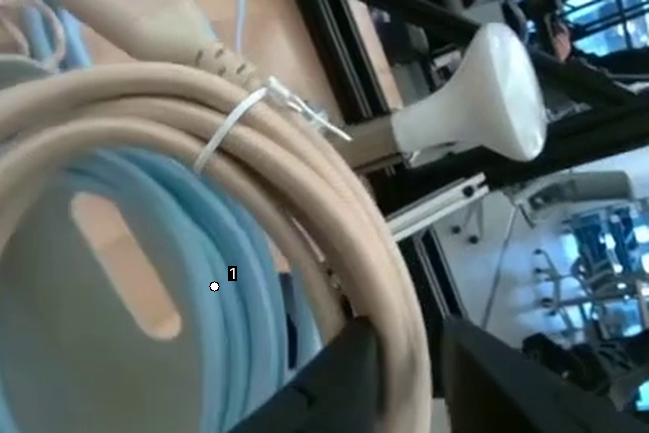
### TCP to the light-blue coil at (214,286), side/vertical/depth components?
4.6 cm left / 0.1 cm up / 2.2 cm forward.

